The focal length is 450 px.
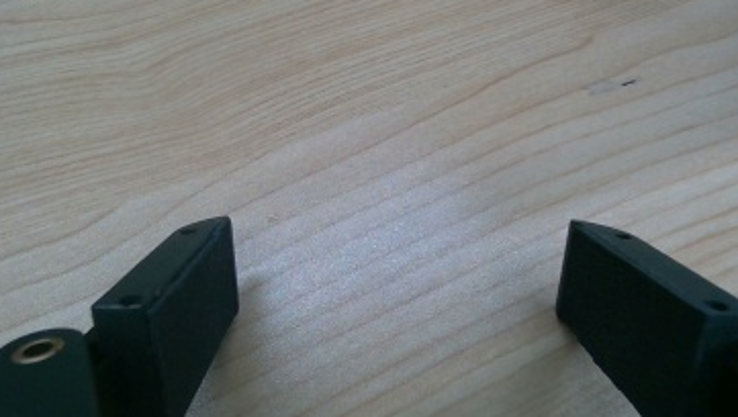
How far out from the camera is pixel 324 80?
143 millimetres

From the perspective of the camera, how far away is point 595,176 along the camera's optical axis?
5.04 inches

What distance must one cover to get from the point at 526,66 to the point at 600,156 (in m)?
0.039

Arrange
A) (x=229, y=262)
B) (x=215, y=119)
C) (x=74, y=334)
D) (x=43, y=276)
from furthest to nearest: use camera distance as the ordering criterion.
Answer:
(x=215, y=119)
(x=43, y=276)
(x=229, y=262)
(x=74, y=334)

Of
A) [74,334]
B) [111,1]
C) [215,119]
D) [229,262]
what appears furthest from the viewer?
[111,1]

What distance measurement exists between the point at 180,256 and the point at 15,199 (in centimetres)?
8.1

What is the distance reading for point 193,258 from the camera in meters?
0.073

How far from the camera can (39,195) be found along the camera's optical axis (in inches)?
4.71

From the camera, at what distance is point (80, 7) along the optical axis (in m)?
0.157

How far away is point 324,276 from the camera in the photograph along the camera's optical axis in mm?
112

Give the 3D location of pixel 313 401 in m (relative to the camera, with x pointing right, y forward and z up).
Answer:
(-0.012, 0.098, -0.043)

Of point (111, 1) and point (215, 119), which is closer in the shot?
point (215, 119)

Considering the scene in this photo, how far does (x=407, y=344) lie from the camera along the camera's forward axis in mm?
105

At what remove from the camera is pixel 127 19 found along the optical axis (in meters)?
0.154

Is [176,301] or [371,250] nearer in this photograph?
[176,301]

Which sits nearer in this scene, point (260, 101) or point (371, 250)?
point (371, 250)

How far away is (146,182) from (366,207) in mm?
62

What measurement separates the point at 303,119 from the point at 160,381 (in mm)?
91

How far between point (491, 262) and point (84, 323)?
102 mm

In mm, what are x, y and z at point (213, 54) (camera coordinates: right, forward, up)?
(-52, 147, 51)

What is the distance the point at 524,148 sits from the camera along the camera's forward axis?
0.435ft

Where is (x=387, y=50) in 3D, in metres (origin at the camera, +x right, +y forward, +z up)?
(0.006, 0.151, 0.053)

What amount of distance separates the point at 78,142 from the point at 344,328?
3.80 inches
